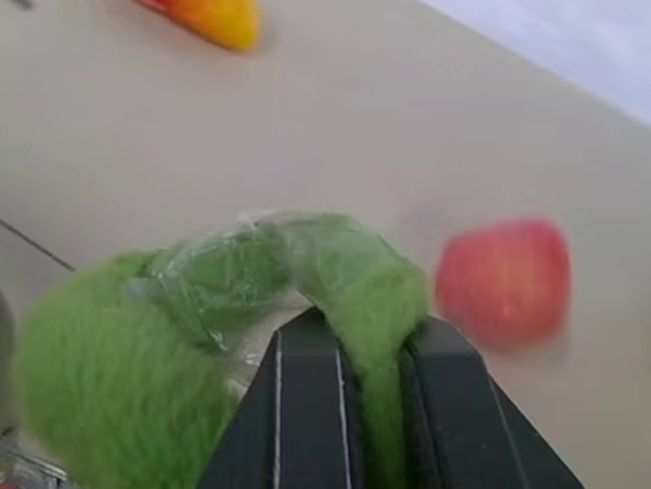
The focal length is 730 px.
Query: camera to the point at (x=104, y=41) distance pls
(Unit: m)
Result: 0.429 m, roughly.
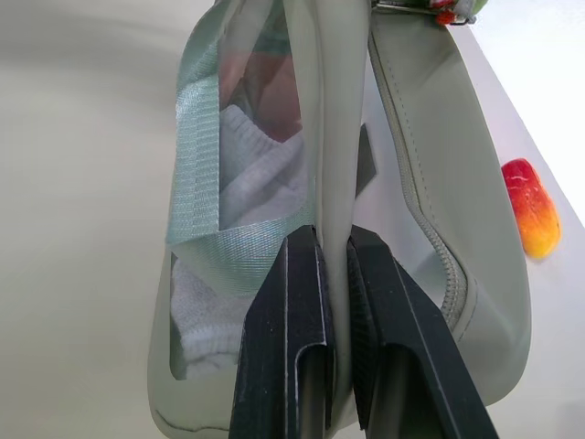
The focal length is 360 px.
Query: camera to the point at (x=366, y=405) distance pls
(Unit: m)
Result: 0.065 m, roughly.
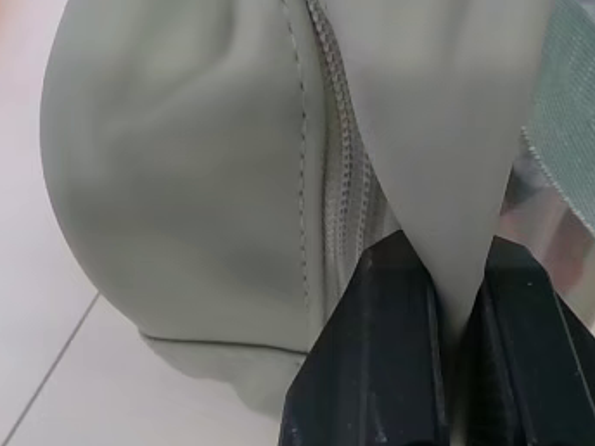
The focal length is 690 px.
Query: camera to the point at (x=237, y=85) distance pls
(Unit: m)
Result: 0.100 m, roughly.
